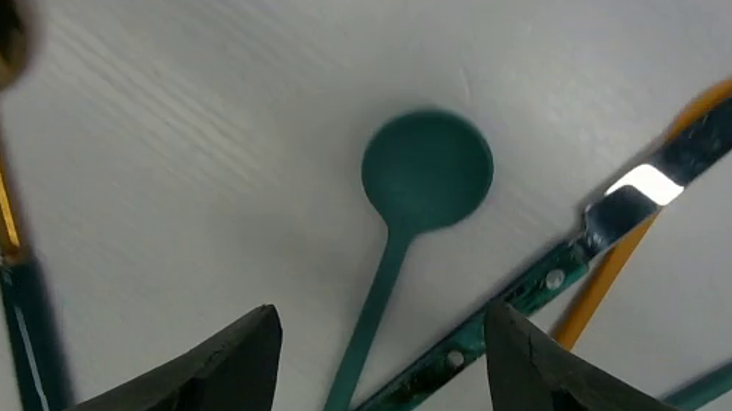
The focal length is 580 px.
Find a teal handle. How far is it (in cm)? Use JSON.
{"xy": [41, 386], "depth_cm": 21.6}
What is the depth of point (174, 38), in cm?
18.6
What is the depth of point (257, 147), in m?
0.197
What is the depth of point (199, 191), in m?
0.201
